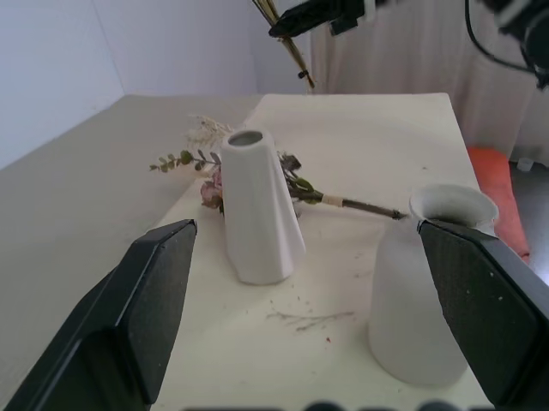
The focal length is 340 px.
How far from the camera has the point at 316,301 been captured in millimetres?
310

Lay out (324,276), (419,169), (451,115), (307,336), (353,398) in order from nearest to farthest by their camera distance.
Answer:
(353,398) → (307,336) → (324,276) → (419,169) → (451,115)

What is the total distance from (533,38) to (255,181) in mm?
289

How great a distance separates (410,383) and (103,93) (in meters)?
0.903

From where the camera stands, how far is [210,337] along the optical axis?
0.291 metres

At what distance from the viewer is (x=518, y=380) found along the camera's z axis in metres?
0.064

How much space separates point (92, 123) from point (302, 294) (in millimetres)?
710

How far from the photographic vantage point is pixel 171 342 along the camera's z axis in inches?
3.10

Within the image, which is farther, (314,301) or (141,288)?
(314,301)

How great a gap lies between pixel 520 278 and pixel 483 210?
0.148 m

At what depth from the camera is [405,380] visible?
244mm

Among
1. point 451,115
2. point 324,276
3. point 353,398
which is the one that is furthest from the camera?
point 451,115

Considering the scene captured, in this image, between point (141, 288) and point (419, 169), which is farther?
point (419, 169)

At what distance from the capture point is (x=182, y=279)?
8.9 centimetres

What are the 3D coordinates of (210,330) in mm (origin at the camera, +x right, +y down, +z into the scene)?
(-58, 108, 298)

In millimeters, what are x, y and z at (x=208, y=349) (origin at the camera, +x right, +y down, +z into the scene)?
(-58, 120, 283)

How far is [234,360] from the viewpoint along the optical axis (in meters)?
0.273

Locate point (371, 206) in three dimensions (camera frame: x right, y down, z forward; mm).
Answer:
(108, -1, 387)

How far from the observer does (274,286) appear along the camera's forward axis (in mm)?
329

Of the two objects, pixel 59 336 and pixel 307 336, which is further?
pixel 307 336

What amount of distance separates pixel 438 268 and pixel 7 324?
0.401 meters

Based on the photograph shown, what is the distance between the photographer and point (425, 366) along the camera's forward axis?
0.749 feet

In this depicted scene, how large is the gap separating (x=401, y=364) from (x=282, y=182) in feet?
0.547
